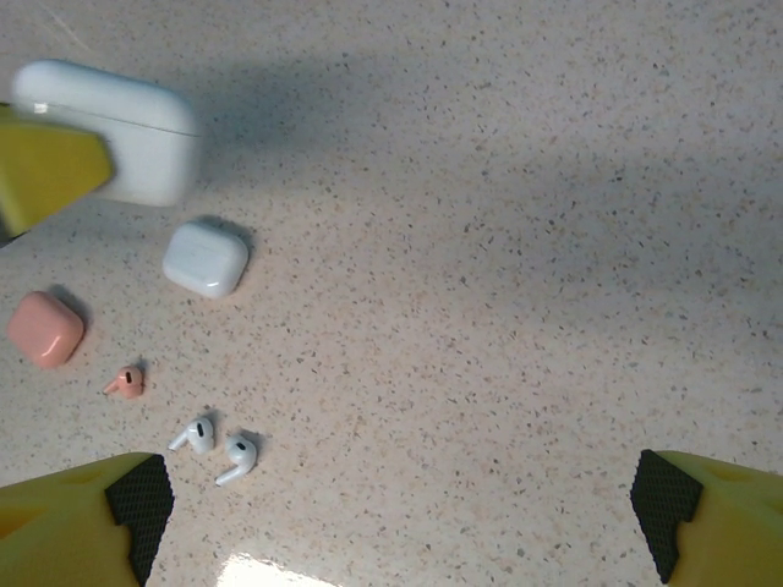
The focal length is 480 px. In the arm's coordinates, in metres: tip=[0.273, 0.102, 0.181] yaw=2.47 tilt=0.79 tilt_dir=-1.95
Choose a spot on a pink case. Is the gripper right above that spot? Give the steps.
Pink case: pixel (45, 328)
Where the gripper would land: (491, 452)
Gap right in the image ≈ -0.304 m
Gap up in the image ≈ 0.085 m
Image right, in the arm's axes = (cos(yaw), sin(yaw)) = (cos(2.47), sin(2.47)) = (-0.783, 0.622)
Image up, in the arm's axes = (-sin(yaw), cos(yaw)) = (-0.622, -0.783)
Move = gap right × image right + gap up × image up = -0.304 × (-0.783, 0.622) + 0.085 × (-0.622, -0.783) = (0.185, -0.256) m
Target = tip + move = (0.273, 0.102) + (0.185, -0.256) = (0.458, -0.154) m
Distance to move = √(0.185² + (-0.256)²) = 0.316 m
Lined up (within 0.02 m)? 0.316 ≥ 0.02, so no
